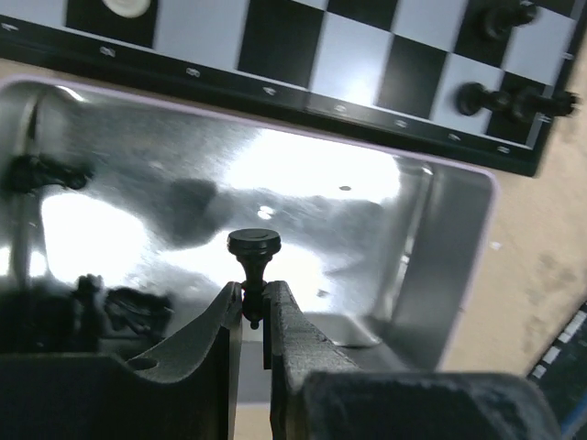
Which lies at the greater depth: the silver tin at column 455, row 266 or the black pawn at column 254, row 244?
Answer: The silver tin.
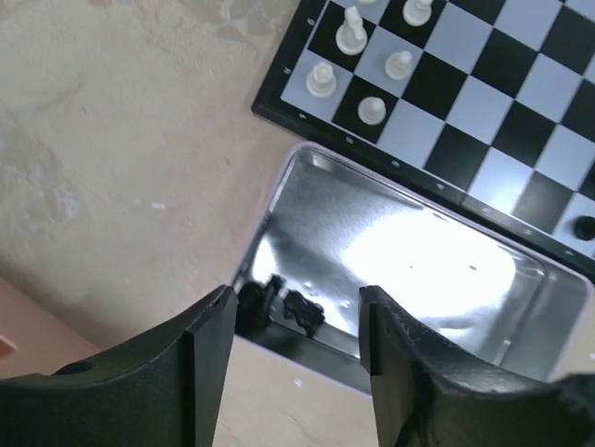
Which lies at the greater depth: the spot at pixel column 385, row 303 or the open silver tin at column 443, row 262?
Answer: The open silver tin at column 443, row 262.
